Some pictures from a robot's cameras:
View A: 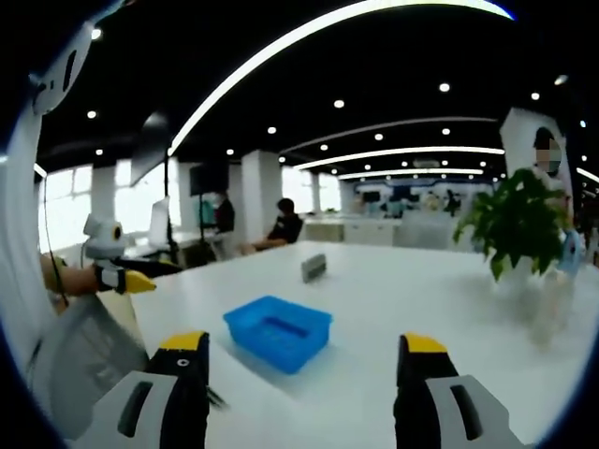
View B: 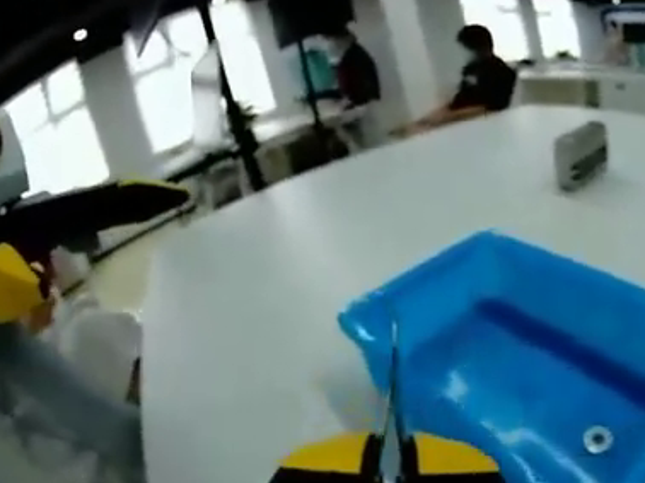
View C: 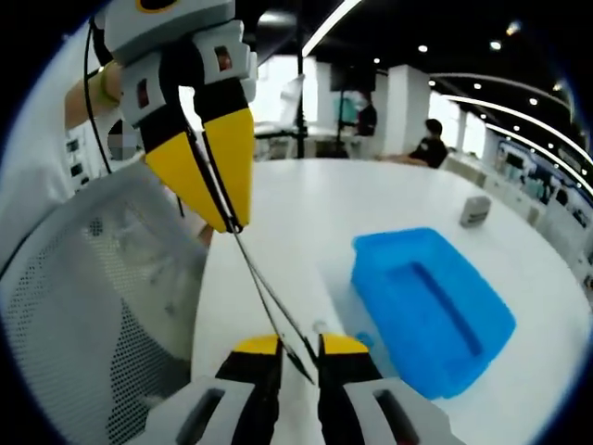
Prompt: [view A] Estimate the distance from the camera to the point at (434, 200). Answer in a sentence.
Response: Along the camera's viewing axis, the point at (434, 200) is 421.5 centimetres out.

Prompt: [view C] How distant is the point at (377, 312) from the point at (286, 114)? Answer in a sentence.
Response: The 3D distance between the point at (286, 114) and the point at (377, 312) comes to 83.2 centimetres.

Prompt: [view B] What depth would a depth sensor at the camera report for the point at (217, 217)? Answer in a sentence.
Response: From the lens, the point at (217, 217) is about 69.6 centimetres away.

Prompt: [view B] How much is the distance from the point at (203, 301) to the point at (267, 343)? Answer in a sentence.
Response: Going straight from the point at (203, 301) to the point at (267, 343) covers 13.5 centimetres.

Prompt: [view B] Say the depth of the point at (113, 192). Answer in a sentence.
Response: The estimated depth of the point at (113, 192) from the camera is 19.1 centimetres.

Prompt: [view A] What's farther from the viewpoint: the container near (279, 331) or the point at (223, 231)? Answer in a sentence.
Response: Between the container near (279, 331) and the point at (223, 231), the one lying at greater depth is the point at (223, 231).

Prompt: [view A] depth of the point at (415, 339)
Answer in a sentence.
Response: The point at (415, 339) has a depth from the camera of 9.2 centimetres.

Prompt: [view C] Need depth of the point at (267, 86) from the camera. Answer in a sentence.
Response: The camera's distance to the point at (267, 86) comes out to 301.5 centimetres.

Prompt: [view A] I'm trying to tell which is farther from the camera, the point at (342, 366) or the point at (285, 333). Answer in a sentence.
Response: Comparing how far the point at (342, 366) and the point at (285, 333) are from the camera, the farther is the point at (285, 333).

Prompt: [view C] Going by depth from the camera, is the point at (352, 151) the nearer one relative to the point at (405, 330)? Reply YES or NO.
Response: NO

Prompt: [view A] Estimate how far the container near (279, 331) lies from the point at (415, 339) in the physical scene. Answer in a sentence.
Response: The distance from the point at (415, 339) to the container near (279, 331) is 31.3 centimetres.

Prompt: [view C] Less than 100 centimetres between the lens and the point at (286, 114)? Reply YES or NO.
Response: YES

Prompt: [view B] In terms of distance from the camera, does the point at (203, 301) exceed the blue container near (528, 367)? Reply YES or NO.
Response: YES

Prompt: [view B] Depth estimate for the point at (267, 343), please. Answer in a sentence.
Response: The point at (267, 343) appears at a camera distance of 28.1 centimetres.

